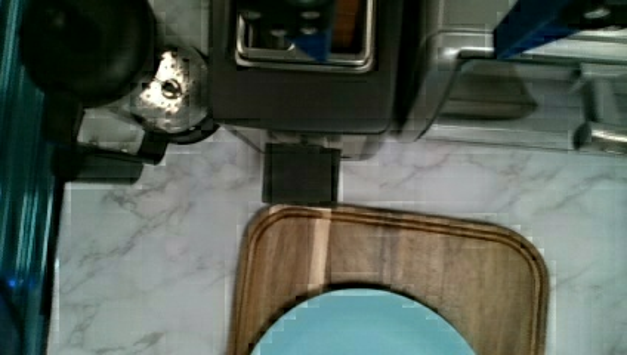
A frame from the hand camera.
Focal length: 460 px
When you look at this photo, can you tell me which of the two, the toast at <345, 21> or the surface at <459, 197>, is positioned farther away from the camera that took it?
surface at <459, 197>
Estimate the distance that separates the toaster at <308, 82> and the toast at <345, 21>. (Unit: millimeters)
48
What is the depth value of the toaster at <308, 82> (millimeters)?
319
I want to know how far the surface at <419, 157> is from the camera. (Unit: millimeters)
491
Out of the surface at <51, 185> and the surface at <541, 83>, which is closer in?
surface at <541, 83>
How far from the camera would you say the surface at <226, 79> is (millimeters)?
322
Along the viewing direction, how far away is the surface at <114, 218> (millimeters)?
510
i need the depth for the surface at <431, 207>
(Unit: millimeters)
486
